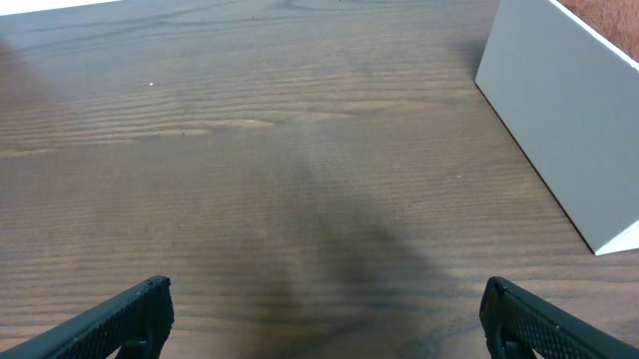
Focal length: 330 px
Only counting the approach direction, the brown plush located at (611,26) is forward of the fingertip plane by 153 millimeters.
The lateral move that lines the hand up with the brown plush located at (611,26) is 182 millimeters to the right.
The TCP, moving up or down in the tool frame to center on the brown plush located at (611,26), needs to go 70 millimeters up.
